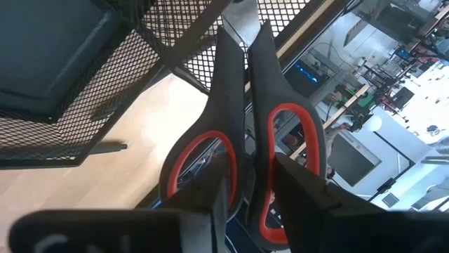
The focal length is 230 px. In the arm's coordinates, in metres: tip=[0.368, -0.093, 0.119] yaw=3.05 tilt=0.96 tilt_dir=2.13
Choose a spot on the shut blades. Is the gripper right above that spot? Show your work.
Shut blades: at (241, 20)
Going straight down, the gripper lands at: (114, 23)
Error right in the image ~ 0.038 m
Error up in the image ~ 0.032 m
Image right, in the arm's axes = (cos(yaw), sin(yaw)) = (cos(3.05), sin(3.05)) = (-0.996, 0.091)
Image up, in the arm's axes = (-sin(yaw), cos(yaw)) = (-0.091, -0.996)
Move = error right * image right + error up * image up = 0.038 * (-0.996, 0.091) + 0.032 * (-0.091, -0.996) = (-0.041, -0.028) m
Target = tip + move = (0.368, -0.093) + (-0.041, -0.028) = (0.327, -0.121) m
Length of the move = sqrt((-0.041)**2 + (-0.028)**2) = 0.050 m
Lined up (within 0.02 m)? 0.050 >= 0.02, so no
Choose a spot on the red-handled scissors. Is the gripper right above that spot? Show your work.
Red-handled scissors: at (241, 105)
Going straight down, the gripper lands at: (114, 23)
Error right in the image ~ 0.011 m
Error up in the image ~ 0.018 m, ignoring height (the point only appears below the landing spot because of the viewpoint)
Image right, in the arm's axes = (cos(yaw), sin(yaw)) = (cos(3.05), sin(3.05)) = (-0.996, 0.091)
Image up, in the arm's axes = (-sin(yaw), cos(yaw)) = (-0.091, -0.996)
Move = error right * image right + error up * image up = 0.011 * (-0.996, 0.091) + 0.018 * (-0.091, -0.996) = (-0.013, -0.017) m
Target = tip + move = (0.368, -0.093) + (-0.013, -0.017) = (0.355, -0.110) m
Length of the move = sqrt((-0.013)**2 + (-0.017)**2) = 0.021 m
Lined up (within 0.02 m)? 0.021 >= 0.02, so no
